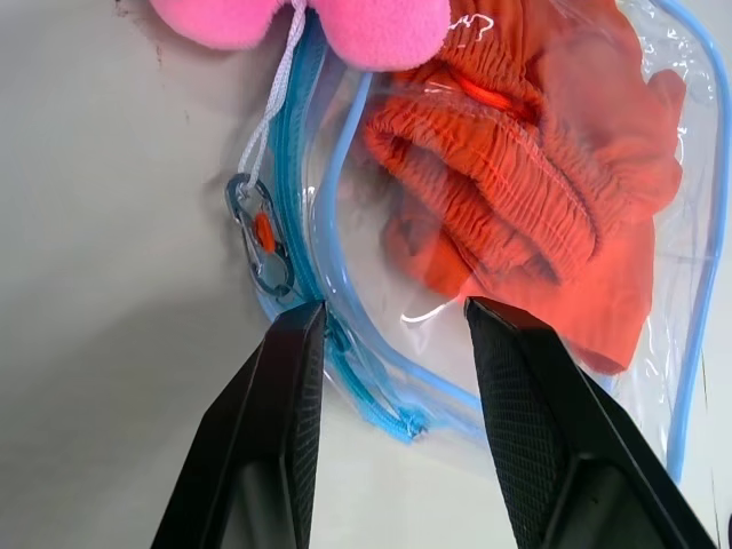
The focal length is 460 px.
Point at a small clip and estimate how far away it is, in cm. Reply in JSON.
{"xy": [249, 205], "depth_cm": 11.9}
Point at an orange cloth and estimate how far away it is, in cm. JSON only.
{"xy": [534, 189], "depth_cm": 12.7}
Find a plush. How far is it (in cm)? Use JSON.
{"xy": [378, 34], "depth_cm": 10.2}
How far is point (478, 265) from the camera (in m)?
0.138
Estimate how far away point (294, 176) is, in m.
0.111
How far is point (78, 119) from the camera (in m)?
0.105
